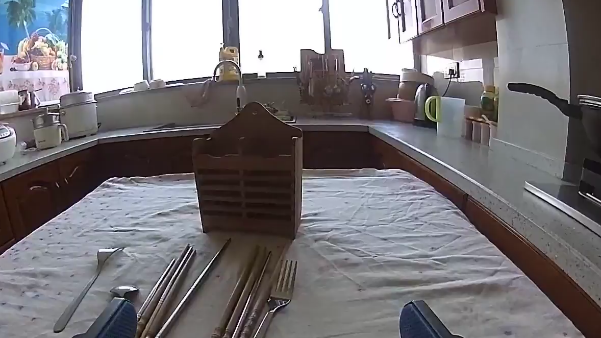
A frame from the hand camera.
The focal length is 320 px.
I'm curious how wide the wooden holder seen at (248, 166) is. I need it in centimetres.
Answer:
15.2 centimetres
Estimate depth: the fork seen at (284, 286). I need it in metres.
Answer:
0.329 metres
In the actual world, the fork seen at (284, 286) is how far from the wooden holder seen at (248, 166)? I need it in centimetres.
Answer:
17.2 centimetres
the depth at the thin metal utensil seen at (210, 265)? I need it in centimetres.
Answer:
37.3 centimetres
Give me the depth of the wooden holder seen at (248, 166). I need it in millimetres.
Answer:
419 millimetres
